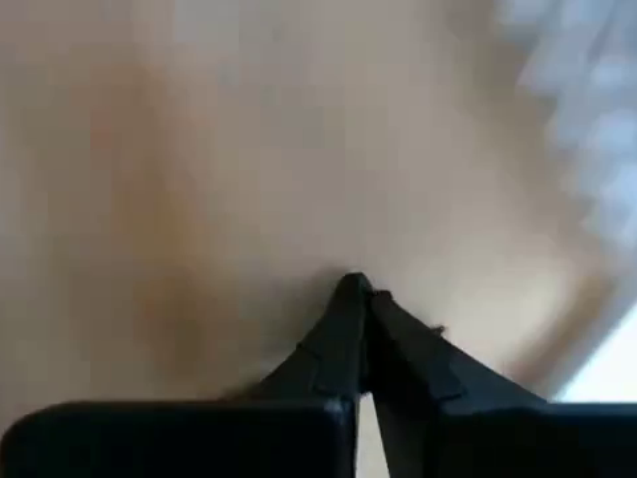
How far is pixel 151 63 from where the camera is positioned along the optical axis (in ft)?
0.234

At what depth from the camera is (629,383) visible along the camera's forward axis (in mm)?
139

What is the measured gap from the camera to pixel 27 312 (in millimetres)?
77

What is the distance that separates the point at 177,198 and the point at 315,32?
0.039 meters

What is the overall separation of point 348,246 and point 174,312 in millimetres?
38

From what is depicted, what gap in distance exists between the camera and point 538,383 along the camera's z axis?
0.125 meters

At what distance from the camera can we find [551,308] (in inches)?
4.62

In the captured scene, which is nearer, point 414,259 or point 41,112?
point 41,112

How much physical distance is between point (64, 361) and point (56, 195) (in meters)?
0.032

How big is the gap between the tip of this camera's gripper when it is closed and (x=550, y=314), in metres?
0.053

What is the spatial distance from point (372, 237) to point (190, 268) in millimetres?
38

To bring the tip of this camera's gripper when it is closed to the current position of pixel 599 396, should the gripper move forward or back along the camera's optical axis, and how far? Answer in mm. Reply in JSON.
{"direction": "forward", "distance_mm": 27}

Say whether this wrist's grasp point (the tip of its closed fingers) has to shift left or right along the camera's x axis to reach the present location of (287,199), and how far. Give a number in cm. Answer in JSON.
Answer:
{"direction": "left", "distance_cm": 1.8}

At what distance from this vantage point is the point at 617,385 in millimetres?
137

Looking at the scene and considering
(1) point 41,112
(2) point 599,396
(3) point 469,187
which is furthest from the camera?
(2) point 599,396

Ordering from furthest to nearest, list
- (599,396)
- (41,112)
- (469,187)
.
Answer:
(599,396) → (469,187) → (41,112)

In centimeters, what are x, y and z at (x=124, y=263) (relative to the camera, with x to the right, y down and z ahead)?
(-3.6, 0.5, 7.9)

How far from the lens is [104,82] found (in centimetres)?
7.0

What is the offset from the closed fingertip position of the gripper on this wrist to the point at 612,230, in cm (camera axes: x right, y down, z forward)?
(6.8, -2.1, 0.7)

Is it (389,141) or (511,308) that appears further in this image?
(511,308)

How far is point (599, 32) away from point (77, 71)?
108 mm

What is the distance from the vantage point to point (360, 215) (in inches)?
3.59

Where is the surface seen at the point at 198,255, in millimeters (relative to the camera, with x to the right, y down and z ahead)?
(-23, 3, 83)

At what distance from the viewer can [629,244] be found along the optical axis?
120 millimetres

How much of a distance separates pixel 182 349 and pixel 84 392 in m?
0.020

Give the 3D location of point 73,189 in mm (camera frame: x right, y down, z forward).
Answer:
(-41, -8, 73)
